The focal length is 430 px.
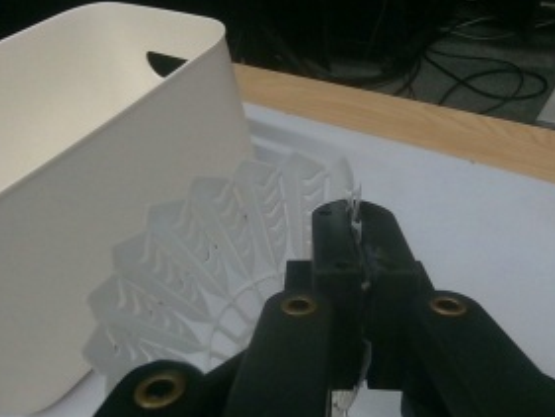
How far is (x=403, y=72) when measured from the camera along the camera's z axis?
1.62 metres

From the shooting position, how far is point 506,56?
5.120 ft

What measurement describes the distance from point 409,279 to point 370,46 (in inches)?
62.17

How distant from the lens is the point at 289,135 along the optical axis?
0.43m

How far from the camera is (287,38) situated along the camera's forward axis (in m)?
1.50

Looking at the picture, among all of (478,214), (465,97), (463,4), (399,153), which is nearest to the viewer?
(478,214)

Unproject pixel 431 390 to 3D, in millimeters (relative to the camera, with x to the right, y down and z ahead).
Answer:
(23, 27, 61)

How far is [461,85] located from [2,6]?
1355 millimetres

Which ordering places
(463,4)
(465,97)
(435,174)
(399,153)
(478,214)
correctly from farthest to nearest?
(463,4)
(465,97)
(399,153)
(435,174)
(478,214)

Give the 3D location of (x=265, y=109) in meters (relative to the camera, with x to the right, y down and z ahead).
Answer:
(-0.012, -0.109, 0.477)

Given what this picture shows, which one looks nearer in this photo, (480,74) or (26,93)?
(26,93)

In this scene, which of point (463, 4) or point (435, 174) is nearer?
point (435, 174)

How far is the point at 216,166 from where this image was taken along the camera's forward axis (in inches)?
11.92

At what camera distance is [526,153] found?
381 millimetres

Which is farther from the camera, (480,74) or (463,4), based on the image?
(463,4)

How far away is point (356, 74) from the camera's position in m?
1.62

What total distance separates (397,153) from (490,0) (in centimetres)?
173.1

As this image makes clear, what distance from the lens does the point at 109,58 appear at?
1.282 feet

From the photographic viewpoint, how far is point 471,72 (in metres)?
1.54

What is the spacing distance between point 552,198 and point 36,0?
1151 millimetres

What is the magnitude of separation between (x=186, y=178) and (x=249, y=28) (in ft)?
4.38

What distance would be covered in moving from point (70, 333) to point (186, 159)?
0.406ft

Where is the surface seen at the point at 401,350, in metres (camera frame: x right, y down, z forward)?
(0.023, 0.026, 0.076)
